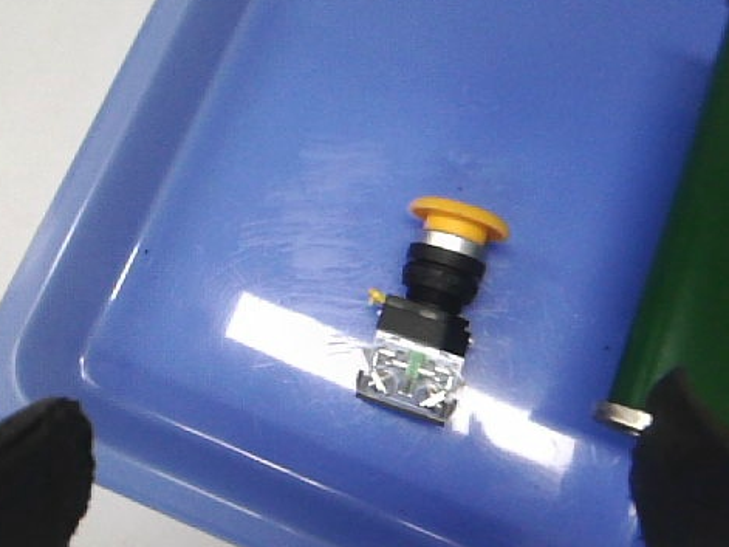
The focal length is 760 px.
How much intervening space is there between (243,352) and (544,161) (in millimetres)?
142

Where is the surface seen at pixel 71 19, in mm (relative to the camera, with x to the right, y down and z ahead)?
(-125, -108, 328)

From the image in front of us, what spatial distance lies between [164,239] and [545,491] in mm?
177

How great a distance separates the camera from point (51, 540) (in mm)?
90

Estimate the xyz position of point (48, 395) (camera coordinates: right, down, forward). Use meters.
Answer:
(-0.114, 0.044, 0.278)

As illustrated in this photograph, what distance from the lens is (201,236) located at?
12.10 inches

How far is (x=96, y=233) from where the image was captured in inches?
11.45

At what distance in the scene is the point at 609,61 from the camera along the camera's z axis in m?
0.313

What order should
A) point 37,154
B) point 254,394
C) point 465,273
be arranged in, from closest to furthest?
point 465,273 → point 254,394 → point 37,154

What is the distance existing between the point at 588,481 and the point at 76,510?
223 millimetres

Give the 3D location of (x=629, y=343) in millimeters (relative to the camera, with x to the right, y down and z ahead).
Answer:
(81, 21, 231)

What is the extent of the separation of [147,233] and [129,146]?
1.39 inches

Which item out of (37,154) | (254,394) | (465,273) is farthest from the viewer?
(37,154)

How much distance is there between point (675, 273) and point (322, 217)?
5.41 inches

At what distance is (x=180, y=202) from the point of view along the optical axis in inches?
12.21

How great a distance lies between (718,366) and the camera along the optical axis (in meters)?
0.221

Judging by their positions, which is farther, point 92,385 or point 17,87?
point 17,87

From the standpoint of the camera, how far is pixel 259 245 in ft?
1.002

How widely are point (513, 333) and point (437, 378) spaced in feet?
0.148

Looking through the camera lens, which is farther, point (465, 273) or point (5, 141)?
point (5, 141)

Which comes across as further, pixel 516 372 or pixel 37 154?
pixel 37 154

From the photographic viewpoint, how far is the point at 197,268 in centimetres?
30.4

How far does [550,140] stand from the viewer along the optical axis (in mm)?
307
